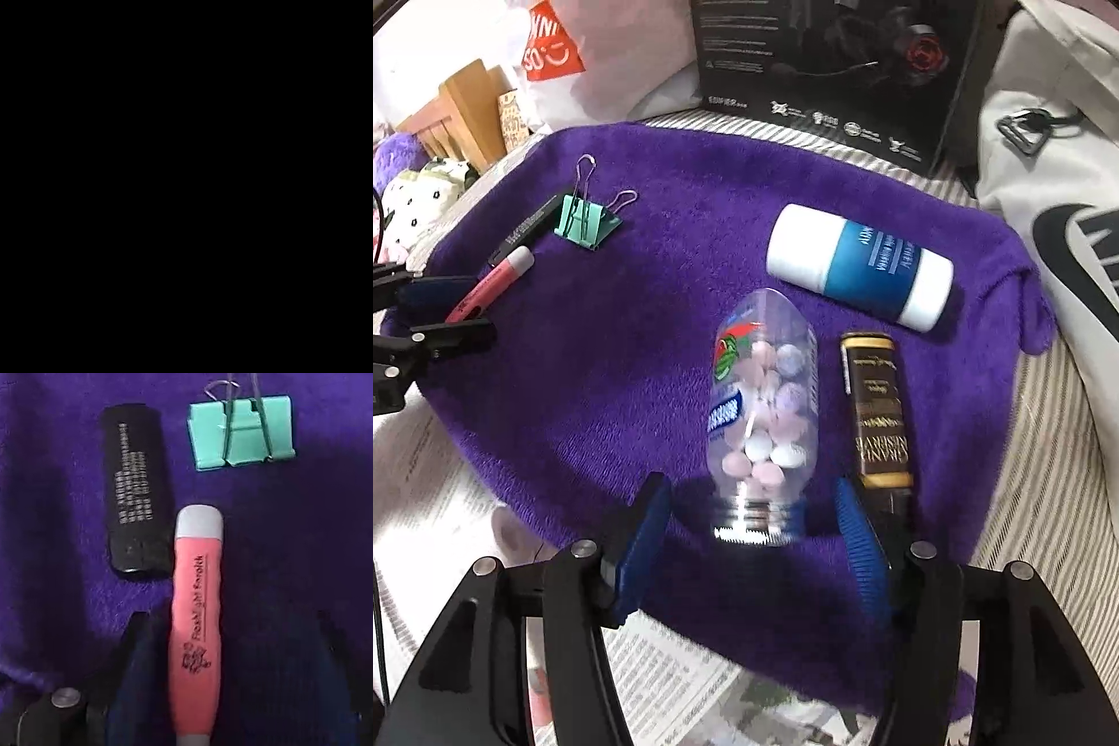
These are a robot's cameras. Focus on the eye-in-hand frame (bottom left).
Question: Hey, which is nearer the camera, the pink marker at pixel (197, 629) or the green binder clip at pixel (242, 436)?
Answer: The pink marker

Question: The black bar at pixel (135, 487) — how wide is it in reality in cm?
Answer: 2.5 centimetres

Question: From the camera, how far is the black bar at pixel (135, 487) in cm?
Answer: 14.2 centimetres

